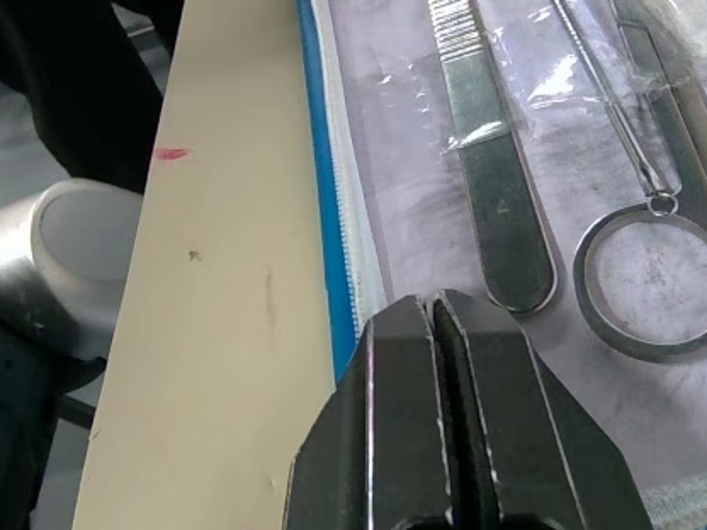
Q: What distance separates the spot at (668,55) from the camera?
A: 12.2 cm
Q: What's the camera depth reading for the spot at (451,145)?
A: 12.3 cm
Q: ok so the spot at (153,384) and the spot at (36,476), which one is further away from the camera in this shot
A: the spot at (36,476)
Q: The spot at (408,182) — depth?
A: 12.0 cm
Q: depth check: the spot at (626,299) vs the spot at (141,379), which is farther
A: the spot at (141,379)
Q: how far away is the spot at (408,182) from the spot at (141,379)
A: 5.9 cm
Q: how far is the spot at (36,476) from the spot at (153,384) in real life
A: 20.3 cm
